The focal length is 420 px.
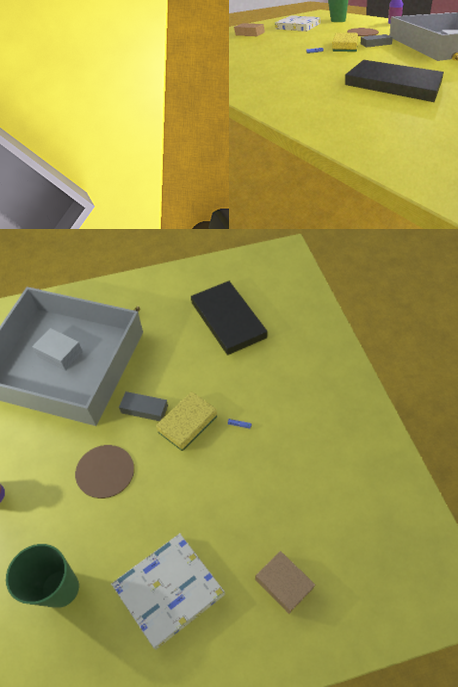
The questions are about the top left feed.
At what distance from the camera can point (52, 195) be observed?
0.372 meters

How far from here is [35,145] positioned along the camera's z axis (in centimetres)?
37.3

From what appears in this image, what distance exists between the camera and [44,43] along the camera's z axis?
37.5 cm

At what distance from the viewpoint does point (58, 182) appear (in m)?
0.317

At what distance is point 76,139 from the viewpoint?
0.379 metres
